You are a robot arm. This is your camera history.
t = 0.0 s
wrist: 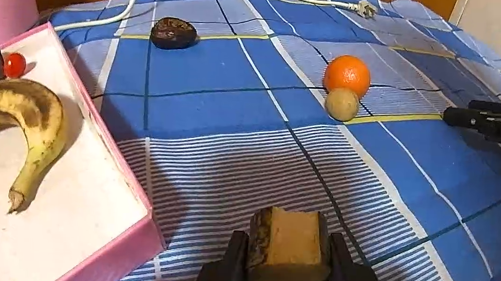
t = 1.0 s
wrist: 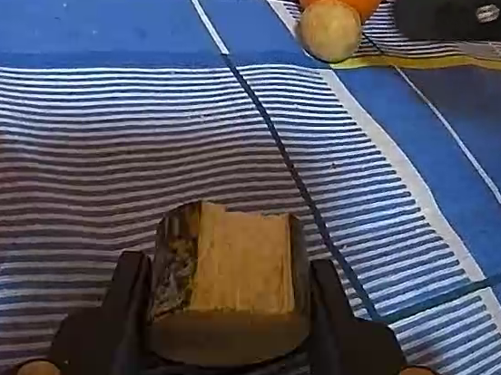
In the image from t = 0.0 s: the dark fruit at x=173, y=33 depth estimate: 236 mm
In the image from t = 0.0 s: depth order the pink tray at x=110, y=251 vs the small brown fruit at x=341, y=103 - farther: the small brown fruit
